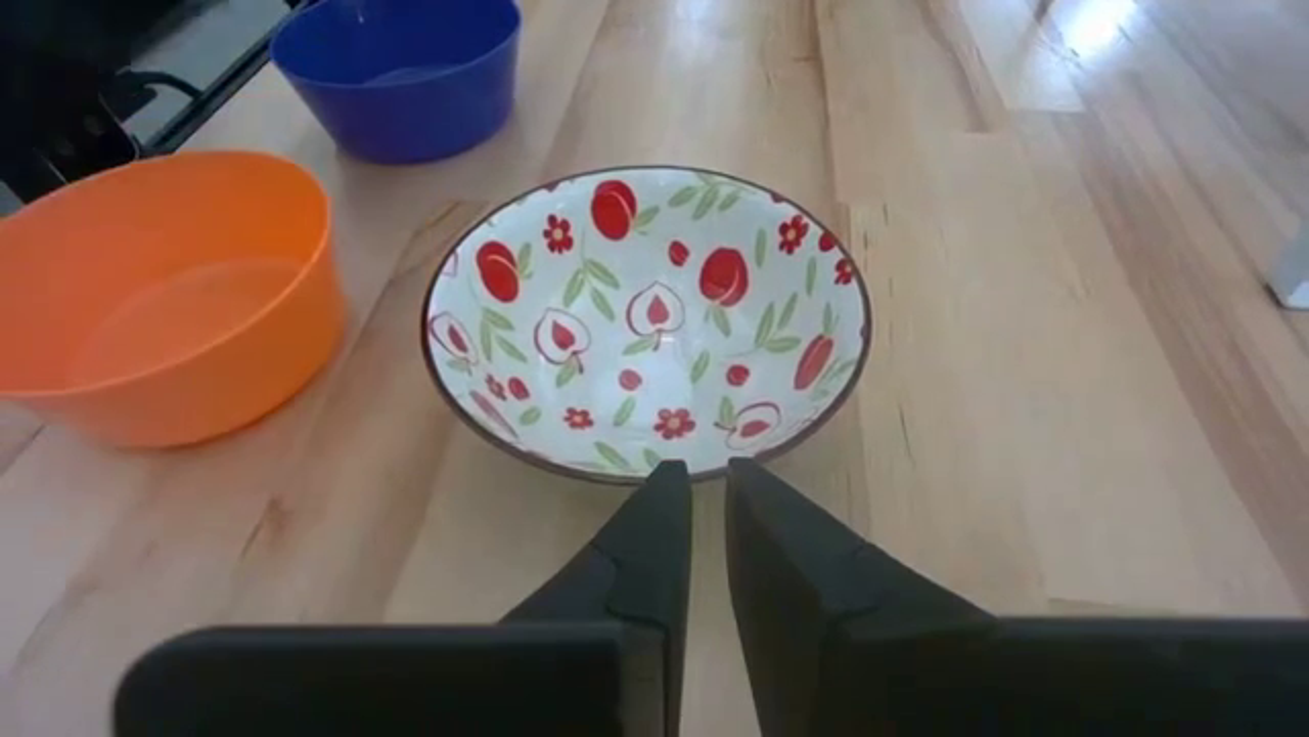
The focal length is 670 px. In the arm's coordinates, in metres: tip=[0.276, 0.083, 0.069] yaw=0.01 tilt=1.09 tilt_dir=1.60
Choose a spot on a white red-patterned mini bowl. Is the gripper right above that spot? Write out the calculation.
White red-patterned mini bowl: at (653, 318)
Spot straight below the gripper: (703, 665)
Gap right in the image ≈ -0.012 m
Gap up in the image ≈ 0.110 m
Image right, in the arm's axes = (cos(yaw), sin(yaw)) = (cos(0.01), sin(0.01)) = (1.000, 0.010)
Image up, in the arm's axes = (-sin(yaw), cos(yaw)) = (-0.010, 1.000)
Move = gap right × image right + gap up × image up = -0.012 × (1.000, 0.010) + 0.110 × (-0.010, 1.000) = (-0.013, 0.110) m
New position = tip + move = (0.276, 0.083) + (-0.013, 0.110) = (0.263, 0.193) m
Length of the move = √((-0.013)² + 0.110²) = 0.111 m
Lined up (within 0.02 m)? 0.111 ≥ 0.02, so no
